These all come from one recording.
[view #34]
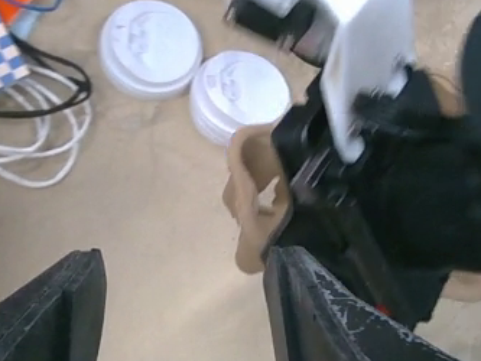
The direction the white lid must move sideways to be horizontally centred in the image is right.
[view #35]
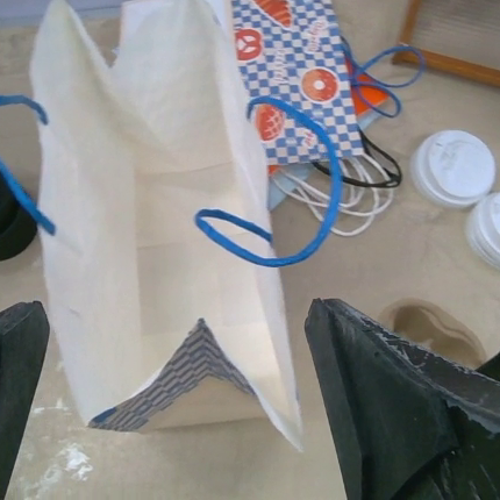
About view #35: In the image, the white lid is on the right.
